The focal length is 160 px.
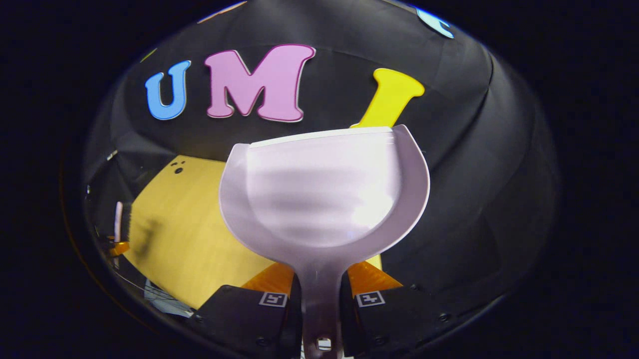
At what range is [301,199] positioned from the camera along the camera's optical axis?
0.153 meters

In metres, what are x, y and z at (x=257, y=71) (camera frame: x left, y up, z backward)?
(0.139, 0.280, -0.249)

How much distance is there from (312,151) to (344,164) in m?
0.037

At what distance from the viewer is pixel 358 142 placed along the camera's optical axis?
0.158m

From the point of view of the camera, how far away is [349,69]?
237 mm

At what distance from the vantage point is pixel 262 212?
0.501ft

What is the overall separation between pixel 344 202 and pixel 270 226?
0.076 meters

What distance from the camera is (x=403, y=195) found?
13.4 cm

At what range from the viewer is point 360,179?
14.9 cm

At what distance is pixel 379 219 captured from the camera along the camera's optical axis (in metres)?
0.136

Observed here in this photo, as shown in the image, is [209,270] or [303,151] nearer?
[303,151]

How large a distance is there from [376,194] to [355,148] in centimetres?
5.7

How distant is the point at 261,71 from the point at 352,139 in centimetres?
29.3

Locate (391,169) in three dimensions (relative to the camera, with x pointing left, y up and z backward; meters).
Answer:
(-0.070, 0.015, -0.147)

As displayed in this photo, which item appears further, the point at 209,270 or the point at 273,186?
the point at 209,270

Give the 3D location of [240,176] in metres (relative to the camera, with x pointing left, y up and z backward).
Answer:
(0.087, 0.008, -0.159)

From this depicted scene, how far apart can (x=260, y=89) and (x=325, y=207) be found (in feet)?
1.128

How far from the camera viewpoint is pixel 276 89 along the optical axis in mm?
296

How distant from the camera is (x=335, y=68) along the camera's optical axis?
239mm

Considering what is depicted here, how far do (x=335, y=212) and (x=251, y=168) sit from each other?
0.348ft
